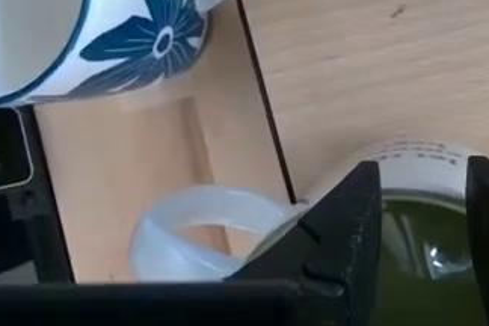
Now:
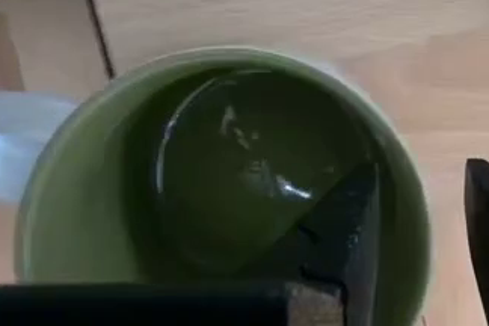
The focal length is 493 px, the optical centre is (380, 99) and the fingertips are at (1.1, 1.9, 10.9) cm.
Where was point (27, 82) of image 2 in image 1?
[213, 165]
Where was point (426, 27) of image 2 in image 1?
out of view
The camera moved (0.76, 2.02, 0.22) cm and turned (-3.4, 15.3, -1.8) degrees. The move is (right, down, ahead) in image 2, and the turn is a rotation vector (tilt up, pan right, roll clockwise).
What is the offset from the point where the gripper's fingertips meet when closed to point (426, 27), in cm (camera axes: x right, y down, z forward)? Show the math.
Match in image 1: out of view, so can't triangulate
Depth by eye ≈ 20.6 cm
Right of the camera = (x - centre x) · depth / focal length = (426 - 380) · 20.6 / 493 = 1.9 cm
Down from the camera = (y - centre y) · depth / focal length = (27 - 99) · 20.6 / 493 = -3.0 cm
Offset = (right, down, depth) - fingertips = (1.9, -3.0, 20.6) - (1.1, 1.9, 10.9) = (0.8, -4.9, 9.7) cm
Between the fingers? no
